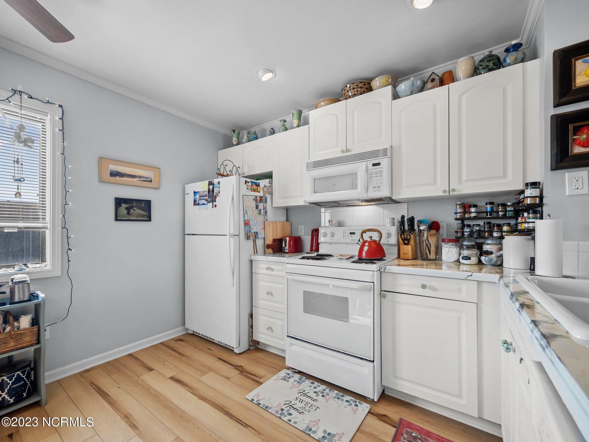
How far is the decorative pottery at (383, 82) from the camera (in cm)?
203.1
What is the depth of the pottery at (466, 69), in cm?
169.9
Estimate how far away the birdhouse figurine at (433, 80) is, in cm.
179.2
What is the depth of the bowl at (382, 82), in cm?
203.1
